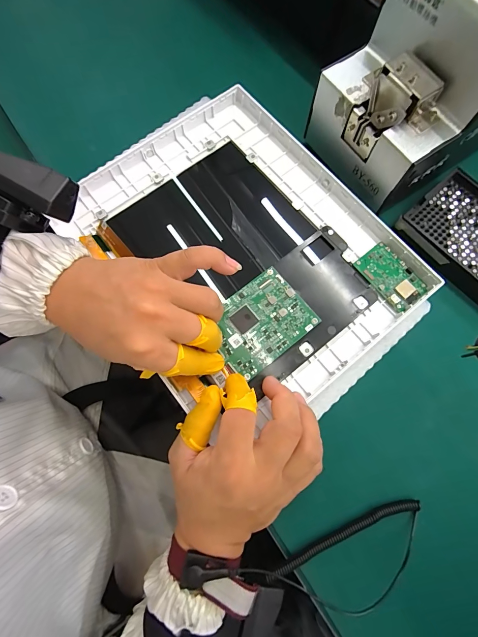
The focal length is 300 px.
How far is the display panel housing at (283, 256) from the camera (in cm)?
29.5
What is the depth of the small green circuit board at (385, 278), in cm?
28.5
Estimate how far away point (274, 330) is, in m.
0.267
